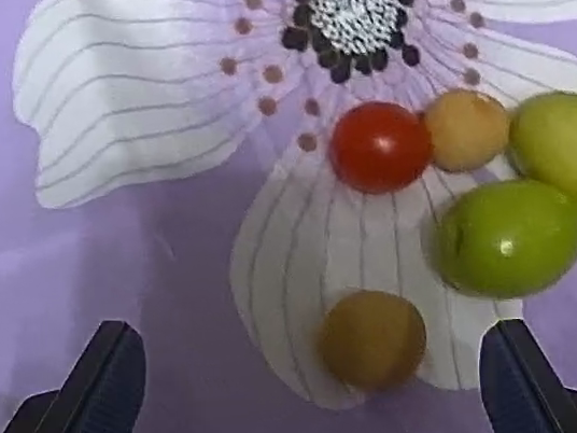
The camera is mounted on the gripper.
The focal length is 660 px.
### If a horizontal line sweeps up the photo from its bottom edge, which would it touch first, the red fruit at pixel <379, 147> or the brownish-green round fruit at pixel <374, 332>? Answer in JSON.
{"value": "the brownish-green round fruit"}

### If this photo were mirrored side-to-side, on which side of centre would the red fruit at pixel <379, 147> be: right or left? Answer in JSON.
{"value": "left"}

